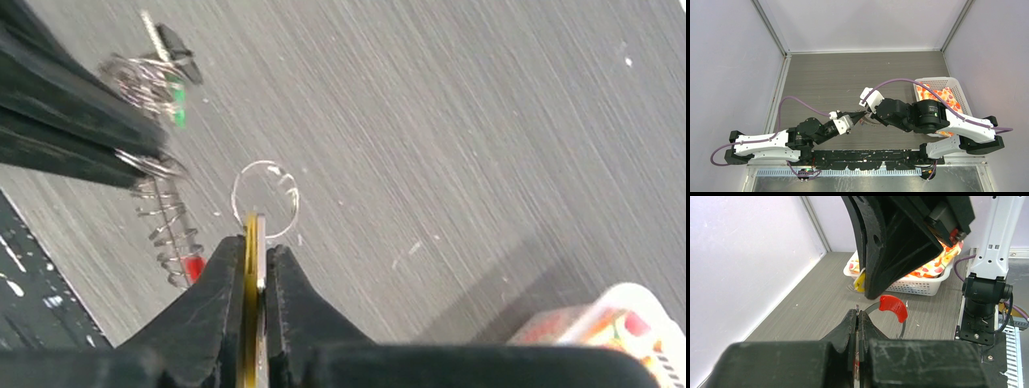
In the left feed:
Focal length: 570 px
What is the depth value of the yellow key tag at pixel 251,265? [cm] Number only. -> 12.2
What depth does the camera see the point at 546,246 at? [cm] Number only. -> 60.2
For this image, determine the depth of the green key tag at pixel 179,105. [cm] Number only. -> 45.2
How much is the distance from the green key tag at pixel 179,105 to the point at 257,61? [cm] Number only. -> 7.8
Tell me how much more distant the point at 447,191 is than the point at 257,61. [cm] Number only. -> 7.6
From the camera, how far is the point at 98,45? [cm] Number only. -> 42.8
